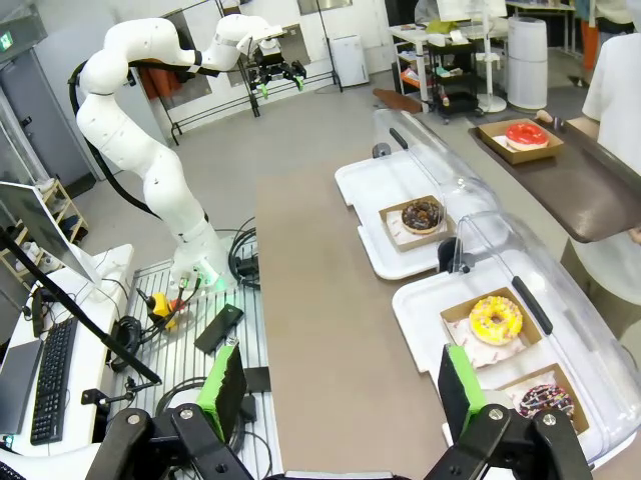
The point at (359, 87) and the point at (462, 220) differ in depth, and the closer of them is the point at (462, 220).
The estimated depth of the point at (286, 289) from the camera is 31 inches.
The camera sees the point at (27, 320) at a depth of 41 inches.
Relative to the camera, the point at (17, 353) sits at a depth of 36 inches.
